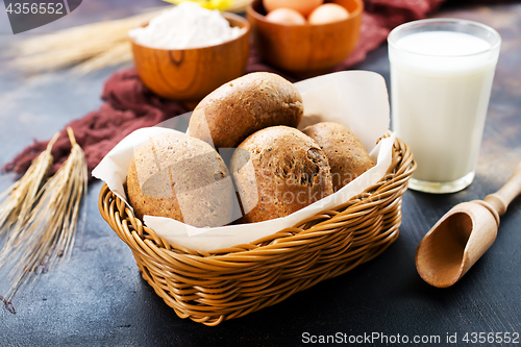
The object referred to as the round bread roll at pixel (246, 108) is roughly 8.7 cm long.
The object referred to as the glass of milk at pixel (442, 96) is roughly 14.6 cm long.
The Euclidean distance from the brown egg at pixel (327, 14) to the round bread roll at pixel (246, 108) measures 27.5 cm.
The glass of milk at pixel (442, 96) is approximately 8.1 cm in width.
